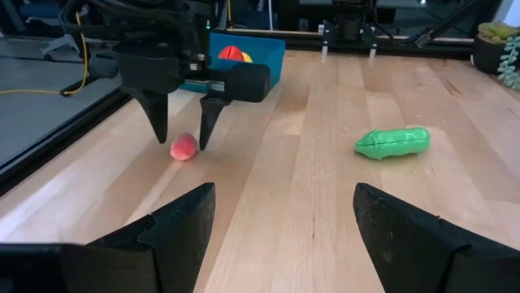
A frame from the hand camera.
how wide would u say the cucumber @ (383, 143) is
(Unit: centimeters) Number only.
3.0
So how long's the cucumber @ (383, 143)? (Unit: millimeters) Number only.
83
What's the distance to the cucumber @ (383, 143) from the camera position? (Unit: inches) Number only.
11.5
